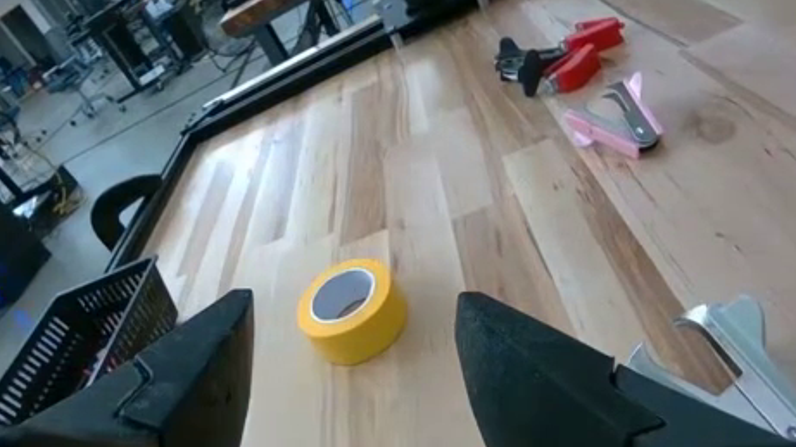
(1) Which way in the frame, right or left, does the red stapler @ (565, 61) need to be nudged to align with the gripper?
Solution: left
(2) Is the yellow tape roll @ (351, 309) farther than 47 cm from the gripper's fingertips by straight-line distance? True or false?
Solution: False
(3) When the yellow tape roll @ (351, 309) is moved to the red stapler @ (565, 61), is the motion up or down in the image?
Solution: up
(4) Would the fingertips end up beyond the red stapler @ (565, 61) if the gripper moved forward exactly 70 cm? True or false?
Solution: True
